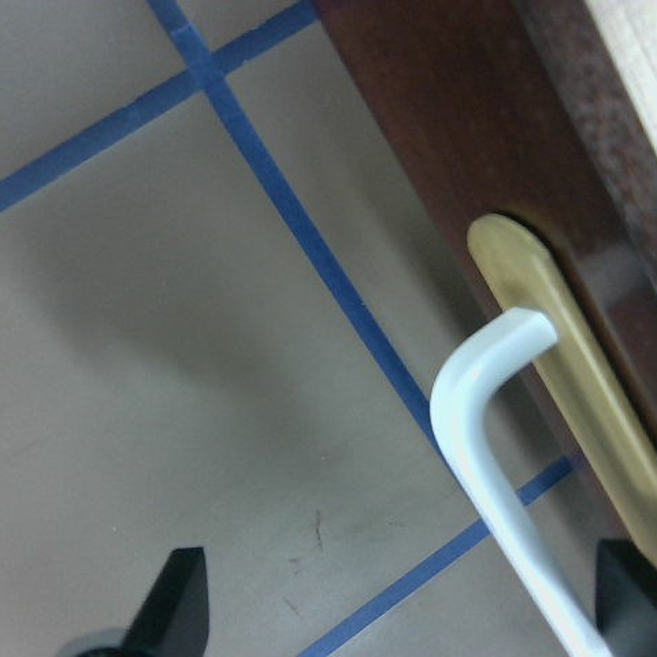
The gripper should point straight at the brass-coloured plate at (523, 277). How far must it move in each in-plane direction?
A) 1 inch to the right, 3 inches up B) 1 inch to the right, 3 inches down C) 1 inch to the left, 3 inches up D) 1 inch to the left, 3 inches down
A
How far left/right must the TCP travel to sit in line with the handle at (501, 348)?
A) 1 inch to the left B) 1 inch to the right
B
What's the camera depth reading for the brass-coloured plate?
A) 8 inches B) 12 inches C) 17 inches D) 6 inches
D
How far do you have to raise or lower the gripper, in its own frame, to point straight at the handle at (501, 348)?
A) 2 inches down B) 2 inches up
B
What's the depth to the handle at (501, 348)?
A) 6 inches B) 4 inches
A
